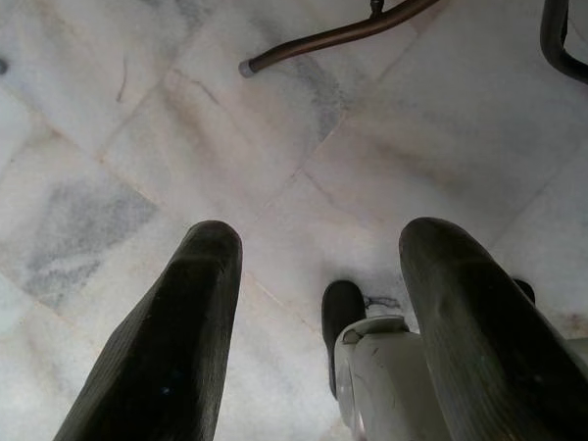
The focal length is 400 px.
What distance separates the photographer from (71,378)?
665mm

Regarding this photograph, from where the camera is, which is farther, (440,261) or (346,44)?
(346,44)

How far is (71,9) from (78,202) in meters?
0.335

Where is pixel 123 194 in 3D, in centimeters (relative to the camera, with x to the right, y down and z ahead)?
(-28.5, -4.4, 66.9)

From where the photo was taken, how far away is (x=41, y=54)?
2.253 ft

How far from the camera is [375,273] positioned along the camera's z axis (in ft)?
2.141

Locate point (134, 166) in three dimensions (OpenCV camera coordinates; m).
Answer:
(-0.268, -0.092, 0.672)

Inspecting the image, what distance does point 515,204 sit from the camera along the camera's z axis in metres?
0.655

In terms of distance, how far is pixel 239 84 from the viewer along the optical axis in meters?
0.673

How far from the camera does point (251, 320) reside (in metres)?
0.654

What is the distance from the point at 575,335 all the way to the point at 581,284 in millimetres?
84

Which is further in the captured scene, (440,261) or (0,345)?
(0,345)

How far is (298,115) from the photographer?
669mm

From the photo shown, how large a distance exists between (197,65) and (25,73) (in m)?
0.298

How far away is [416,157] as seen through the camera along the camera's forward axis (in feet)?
2.171

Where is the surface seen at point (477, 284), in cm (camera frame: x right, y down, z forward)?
(3.3, 1.1, 7.0)

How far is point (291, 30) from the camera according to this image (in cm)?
66.8

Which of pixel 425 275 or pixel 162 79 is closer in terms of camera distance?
pixel 425 275

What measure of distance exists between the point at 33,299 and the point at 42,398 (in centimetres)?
16.6

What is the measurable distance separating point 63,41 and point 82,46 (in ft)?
0.117

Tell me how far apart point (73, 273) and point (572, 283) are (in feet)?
2.719
